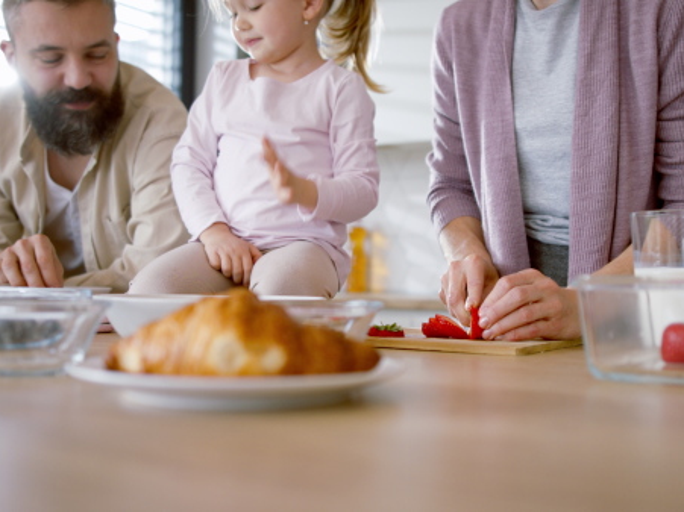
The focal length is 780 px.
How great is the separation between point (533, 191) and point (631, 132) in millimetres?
213

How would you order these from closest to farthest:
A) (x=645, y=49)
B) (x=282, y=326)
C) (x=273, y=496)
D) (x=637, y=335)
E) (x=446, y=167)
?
(x=273, y=496), (x=282, y=326), (x=637, y=335), (x=645, y=49), (x=446, y=167)

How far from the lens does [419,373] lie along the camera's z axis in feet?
2.10

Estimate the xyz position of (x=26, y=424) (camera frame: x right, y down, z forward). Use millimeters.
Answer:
(-173, 93, 441)

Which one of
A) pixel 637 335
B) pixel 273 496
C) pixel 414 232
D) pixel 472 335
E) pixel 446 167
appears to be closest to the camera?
pixel 273 496

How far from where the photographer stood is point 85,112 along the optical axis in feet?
5.80

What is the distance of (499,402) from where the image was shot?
493 mm

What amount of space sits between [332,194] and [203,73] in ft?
8.20

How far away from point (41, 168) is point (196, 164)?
45cm

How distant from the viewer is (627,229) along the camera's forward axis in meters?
1.38

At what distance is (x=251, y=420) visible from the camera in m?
0.43

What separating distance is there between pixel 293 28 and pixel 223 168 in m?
0.32

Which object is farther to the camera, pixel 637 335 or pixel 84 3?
pixel 84 3

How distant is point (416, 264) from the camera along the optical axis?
320 centimetres

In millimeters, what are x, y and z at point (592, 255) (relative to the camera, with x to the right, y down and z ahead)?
(441, -1, 1361)

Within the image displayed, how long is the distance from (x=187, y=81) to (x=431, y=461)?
3.55 m

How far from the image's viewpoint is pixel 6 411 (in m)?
0.48

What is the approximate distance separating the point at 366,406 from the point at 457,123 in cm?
125

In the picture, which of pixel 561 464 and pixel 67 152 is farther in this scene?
pixel 67 152

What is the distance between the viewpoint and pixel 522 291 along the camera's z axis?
0.94 meters

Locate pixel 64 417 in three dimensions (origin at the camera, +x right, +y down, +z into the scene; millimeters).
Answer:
(-160, 93, 460)

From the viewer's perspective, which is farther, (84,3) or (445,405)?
(84,3)

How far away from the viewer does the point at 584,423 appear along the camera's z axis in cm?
42
